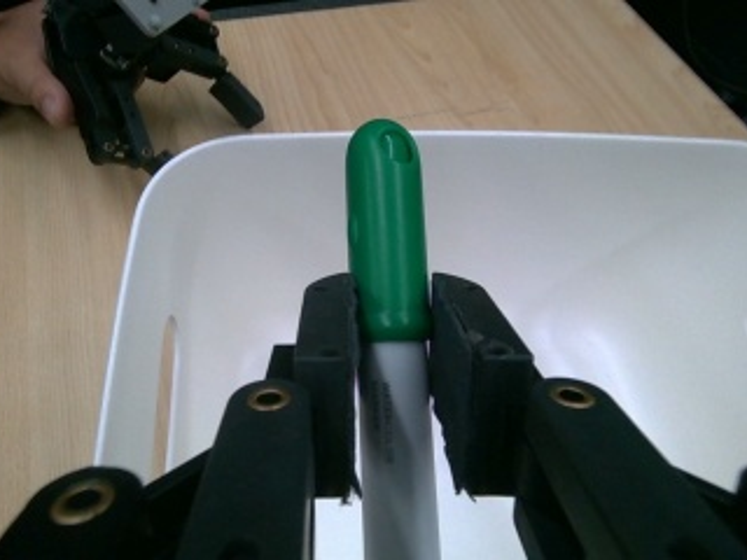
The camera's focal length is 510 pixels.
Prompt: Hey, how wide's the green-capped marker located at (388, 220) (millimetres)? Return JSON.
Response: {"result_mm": 16}

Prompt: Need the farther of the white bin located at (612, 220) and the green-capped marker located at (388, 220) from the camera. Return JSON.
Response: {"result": "white bin"}

